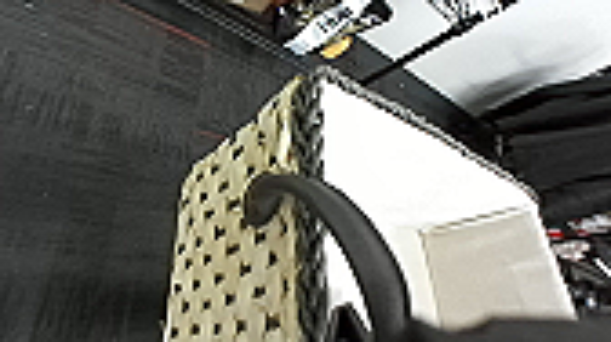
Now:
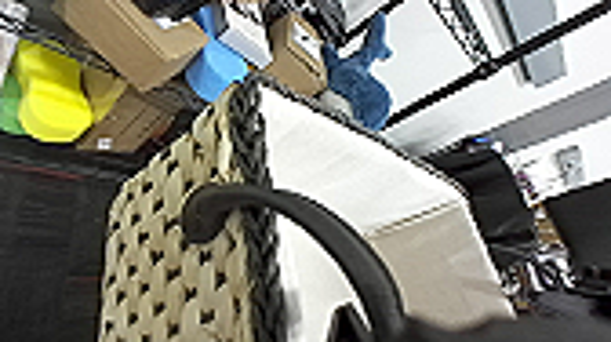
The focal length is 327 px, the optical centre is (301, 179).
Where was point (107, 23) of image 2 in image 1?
out of view
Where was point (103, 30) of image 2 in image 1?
out of view
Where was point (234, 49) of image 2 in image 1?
out of view
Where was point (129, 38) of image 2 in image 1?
out of view
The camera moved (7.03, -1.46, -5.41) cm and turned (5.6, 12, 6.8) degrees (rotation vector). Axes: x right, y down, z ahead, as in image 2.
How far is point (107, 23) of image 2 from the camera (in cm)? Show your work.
In image 1: out of view, so can't triangulate
Depth by eye ≈ 47.9 cm
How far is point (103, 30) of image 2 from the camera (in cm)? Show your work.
In image 1: out of view, so can't triangulate
Depth by eye ≈ 48.6 cm
